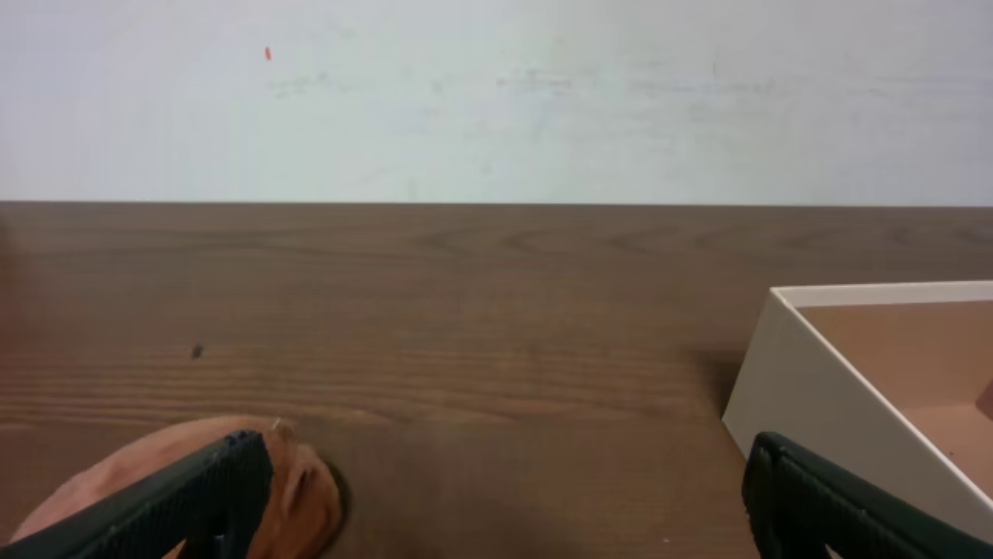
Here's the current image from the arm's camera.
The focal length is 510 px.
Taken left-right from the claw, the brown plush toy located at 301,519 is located 0.085 metres left.
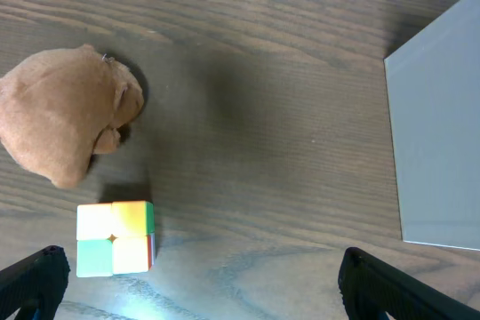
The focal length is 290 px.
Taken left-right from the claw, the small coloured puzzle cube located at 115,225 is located 0.059 metres left.
